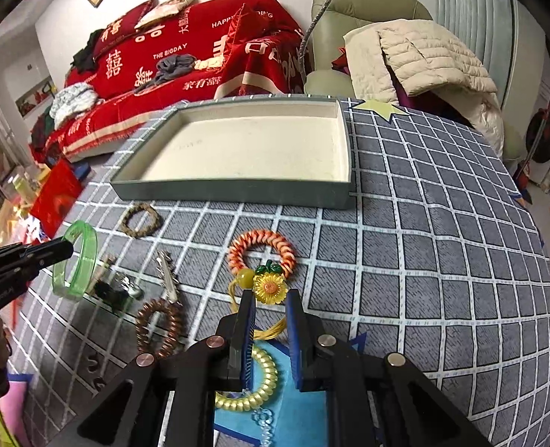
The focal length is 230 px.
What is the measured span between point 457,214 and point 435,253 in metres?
0.075

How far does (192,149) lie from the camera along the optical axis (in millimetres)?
317

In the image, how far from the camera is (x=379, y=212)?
213 mm

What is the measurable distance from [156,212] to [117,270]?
80mm

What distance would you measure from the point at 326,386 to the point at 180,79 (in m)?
1.364

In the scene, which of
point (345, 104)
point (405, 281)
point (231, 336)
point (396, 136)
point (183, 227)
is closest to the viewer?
point (231, 336)

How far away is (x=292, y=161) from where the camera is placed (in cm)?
27.0

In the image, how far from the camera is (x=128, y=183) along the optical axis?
237 millimetres

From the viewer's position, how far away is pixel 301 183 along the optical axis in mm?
200

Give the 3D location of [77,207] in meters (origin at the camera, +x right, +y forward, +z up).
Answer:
(-0.327, 0.279, 0.033)

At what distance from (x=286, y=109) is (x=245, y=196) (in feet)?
0.675

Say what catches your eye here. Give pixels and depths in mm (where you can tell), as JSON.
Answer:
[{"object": "sunflower bead", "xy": [270, 287], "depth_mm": 122}, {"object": "white grid", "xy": [443, 254], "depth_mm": 175}, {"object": "red printed blanket", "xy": [196, 38]}]

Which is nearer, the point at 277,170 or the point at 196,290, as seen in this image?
the point at 196,290

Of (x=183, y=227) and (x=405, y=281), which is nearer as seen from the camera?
(x=405, y=281)

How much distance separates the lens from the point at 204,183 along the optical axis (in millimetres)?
219

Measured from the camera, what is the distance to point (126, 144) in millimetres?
373

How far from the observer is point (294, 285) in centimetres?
17.5

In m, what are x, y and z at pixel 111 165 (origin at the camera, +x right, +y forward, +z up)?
(-0.297, 0.335, 0.113)
